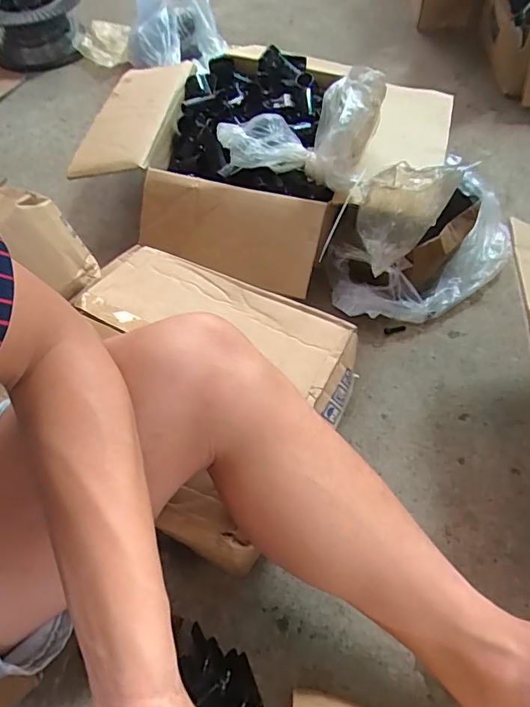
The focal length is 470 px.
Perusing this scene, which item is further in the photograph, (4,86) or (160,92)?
(4,86)

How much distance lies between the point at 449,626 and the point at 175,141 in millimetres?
801

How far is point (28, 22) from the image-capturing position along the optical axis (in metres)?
1.221

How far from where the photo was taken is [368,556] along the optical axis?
0.377 m

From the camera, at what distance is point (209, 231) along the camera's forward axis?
0.684 meters

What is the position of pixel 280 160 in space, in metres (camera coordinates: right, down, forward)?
(0.022, -0.271, 0.662)

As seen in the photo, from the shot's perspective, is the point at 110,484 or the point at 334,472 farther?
the point at 334,472

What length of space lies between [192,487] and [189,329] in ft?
0.547

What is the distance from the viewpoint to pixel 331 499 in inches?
14.89

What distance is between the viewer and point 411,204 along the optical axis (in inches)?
21.39

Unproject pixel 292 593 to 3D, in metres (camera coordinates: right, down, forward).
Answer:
(0.029, 0.259, 0.508)

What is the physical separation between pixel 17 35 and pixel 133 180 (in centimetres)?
68.9

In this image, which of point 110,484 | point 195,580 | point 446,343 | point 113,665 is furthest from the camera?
point 446,343

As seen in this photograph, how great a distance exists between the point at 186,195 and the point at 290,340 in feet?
0.973

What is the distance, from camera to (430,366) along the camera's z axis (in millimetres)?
645

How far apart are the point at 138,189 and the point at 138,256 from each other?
0.318 m

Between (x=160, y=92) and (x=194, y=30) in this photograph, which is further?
(x=194, y=30)

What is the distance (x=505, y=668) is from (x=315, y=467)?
0.712 ft

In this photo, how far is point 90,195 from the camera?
88.2 cm

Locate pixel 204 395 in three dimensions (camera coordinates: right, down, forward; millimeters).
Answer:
(-47, 33, 367)

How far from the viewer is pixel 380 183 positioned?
0.555m

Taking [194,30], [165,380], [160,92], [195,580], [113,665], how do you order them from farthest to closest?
[194,30] > [160,92] > [195,580] > [165,380] > [113,665]

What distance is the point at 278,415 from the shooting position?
0.388 metres
